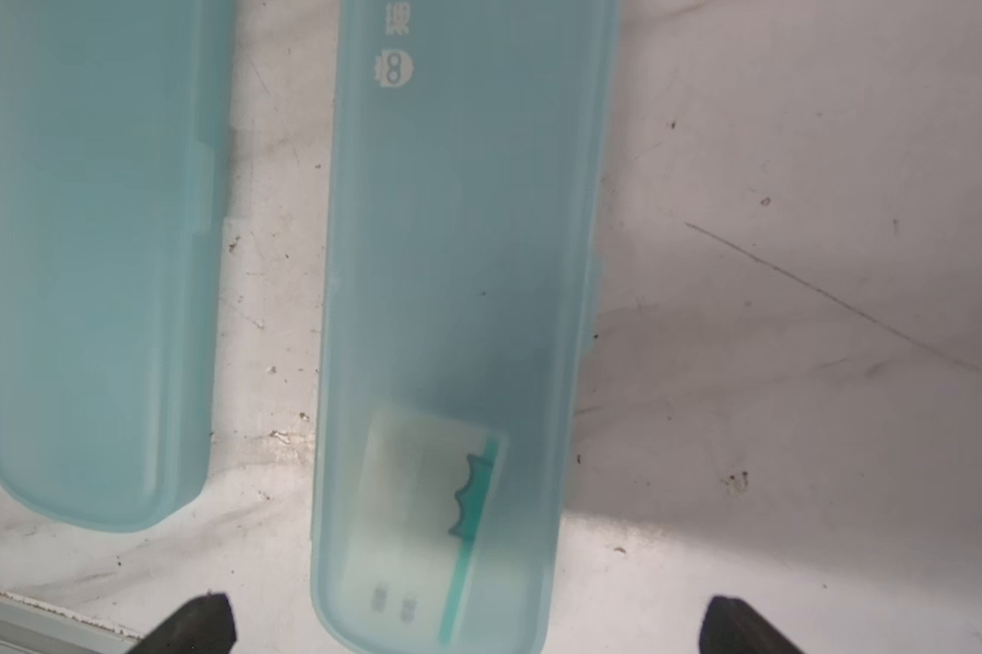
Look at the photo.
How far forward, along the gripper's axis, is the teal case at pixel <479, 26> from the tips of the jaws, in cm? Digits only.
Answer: 9.1
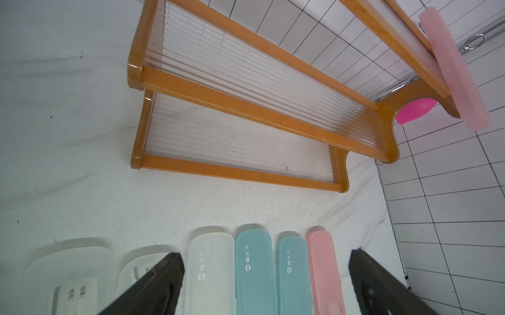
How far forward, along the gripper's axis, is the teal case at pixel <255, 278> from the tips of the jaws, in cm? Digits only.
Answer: 13.1
